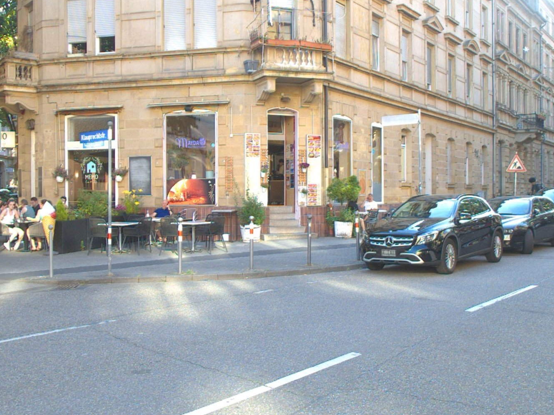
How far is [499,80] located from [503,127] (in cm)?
259

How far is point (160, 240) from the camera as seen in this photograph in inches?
768

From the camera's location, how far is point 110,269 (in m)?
14.1

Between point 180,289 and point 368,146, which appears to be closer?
point 180,289

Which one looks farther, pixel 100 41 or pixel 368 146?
pixel 368 146

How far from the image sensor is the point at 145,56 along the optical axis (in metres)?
20.9

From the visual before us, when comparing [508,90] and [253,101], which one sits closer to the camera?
[253,101]

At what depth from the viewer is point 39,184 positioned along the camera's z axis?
22466mm

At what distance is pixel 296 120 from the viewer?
21.0m

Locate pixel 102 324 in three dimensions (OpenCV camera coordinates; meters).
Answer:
(-2.15, 1.38, 8.25)

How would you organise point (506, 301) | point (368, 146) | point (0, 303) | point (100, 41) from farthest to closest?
point (368, 146), point (100, 41), point (0, 303), point (506, 301)

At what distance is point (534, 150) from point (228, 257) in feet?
121

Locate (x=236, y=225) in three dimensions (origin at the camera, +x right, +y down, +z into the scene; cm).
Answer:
(-122, 52, 2017)

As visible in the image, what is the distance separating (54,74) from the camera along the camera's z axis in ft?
71.6

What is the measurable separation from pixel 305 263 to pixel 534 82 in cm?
3746

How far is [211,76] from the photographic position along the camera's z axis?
2031cm

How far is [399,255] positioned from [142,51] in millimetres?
11704

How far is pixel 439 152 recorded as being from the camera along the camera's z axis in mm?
30750

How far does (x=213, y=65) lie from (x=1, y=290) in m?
10.5

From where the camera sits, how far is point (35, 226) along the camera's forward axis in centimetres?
1737

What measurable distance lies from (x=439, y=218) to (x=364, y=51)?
11476 mm

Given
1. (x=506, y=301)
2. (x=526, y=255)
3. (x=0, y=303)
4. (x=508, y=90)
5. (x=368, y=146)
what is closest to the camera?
(x=506, y=301)

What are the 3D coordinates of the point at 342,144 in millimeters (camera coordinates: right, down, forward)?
(2248, -2068, 23092)
